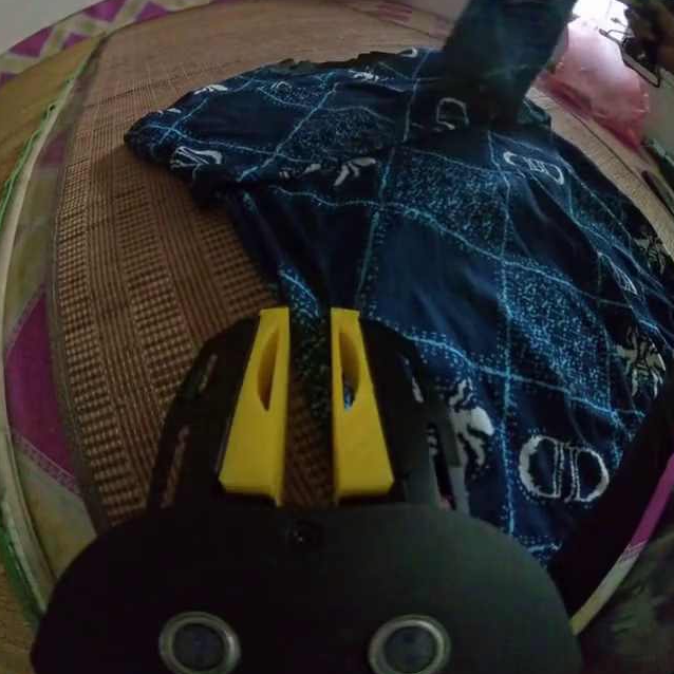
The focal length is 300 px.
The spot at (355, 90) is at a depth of 37.3 centimetres.
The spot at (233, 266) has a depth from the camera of 24.8 centimetres.
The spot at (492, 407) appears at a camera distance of 22.3 centimetres.
